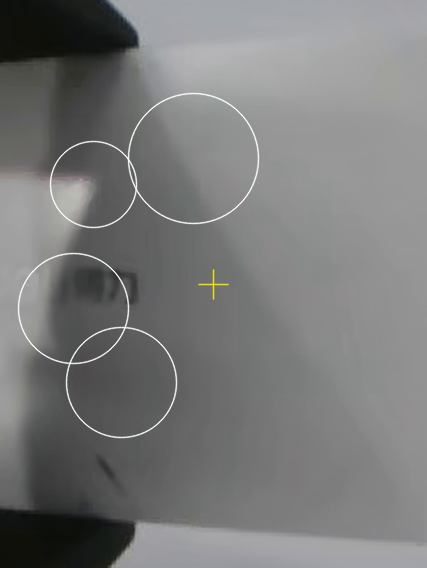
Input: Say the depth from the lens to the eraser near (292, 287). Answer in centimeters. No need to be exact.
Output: 10
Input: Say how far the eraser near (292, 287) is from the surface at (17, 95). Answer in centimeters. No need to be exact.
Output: 5
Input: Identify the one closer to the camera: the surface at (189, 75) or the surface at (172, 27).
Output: surface at (189, 75)
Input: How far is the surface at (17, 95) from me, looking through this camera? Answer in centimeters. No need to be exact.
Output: 11
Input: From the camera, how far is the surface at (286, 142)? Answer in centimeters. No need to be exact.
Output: 10
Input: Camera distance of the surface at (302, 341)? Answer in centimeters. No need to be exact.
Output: 10
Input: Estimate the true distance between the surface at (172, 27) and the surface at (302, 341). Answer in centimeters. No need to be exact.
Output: 23
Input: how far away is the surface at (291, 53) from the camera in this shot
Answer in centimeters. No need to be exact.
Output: 10
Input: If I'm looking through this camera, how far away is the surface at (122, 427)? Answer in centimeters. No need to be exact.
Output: 10
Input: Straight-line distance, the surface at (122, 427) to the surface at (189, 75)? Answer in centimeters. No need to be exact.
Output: 4
